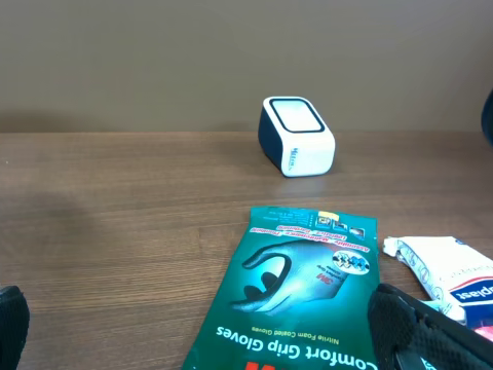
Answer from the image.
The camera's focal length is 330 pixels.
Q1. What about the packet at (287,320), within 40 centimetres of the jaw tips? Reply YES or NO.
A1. YES

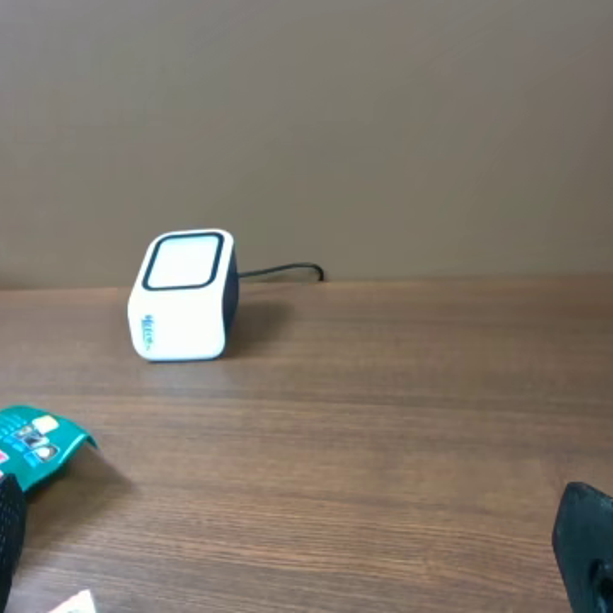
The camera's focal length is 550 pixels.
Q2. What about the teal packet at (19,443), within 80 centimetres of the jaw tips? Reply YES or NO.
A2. YES

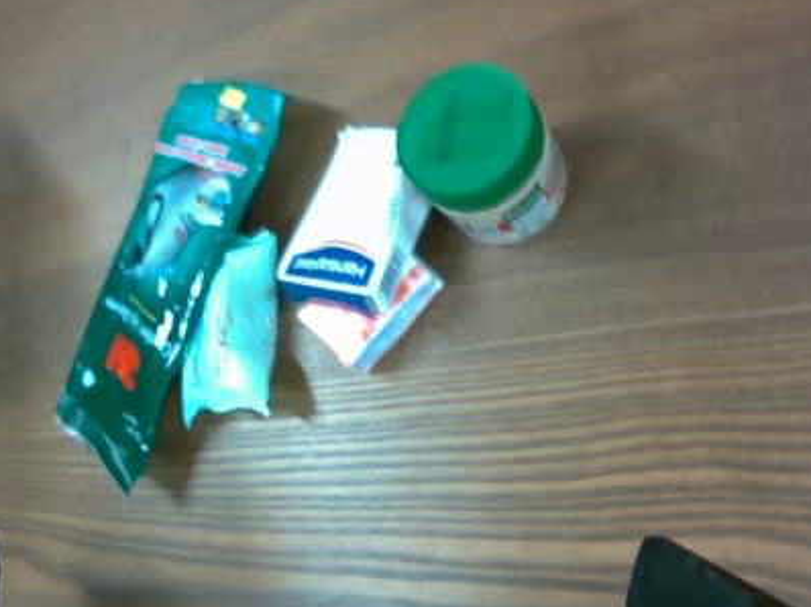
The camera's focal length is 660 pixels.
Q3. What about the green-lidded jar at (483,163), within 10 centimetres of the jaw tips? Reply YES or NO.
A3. NO

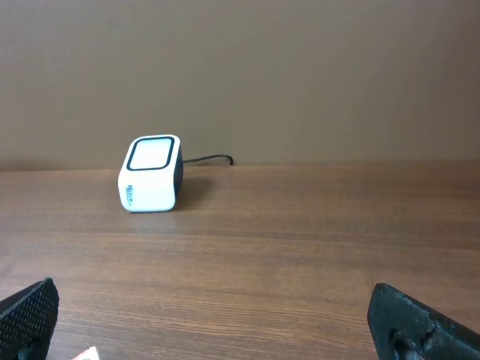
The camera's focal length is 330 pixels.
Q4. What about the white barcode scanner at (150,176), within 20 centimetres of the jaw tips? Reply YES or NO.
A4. NO

